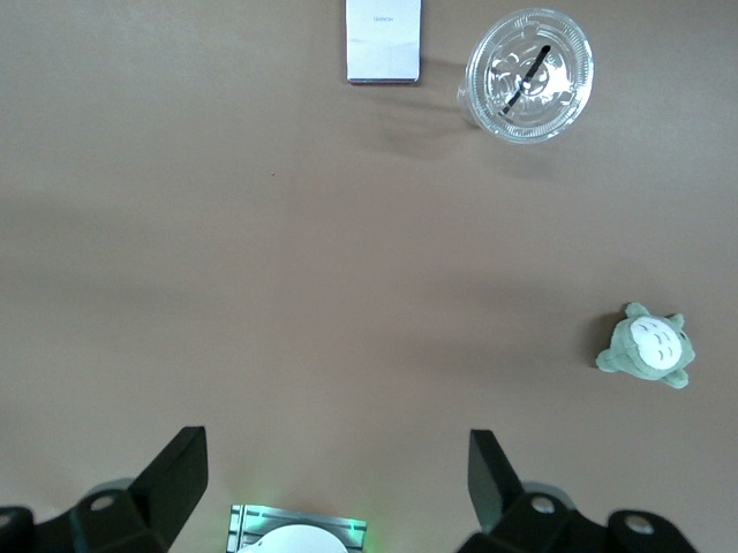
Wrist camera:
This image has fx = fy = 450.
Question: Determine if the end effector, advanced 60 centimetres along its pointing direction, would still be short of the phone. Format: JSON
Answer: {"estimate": false}

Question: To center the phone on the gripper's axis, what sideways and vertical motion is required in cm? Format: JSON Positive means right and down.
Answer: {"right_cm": 2.4, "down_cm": -26.6}

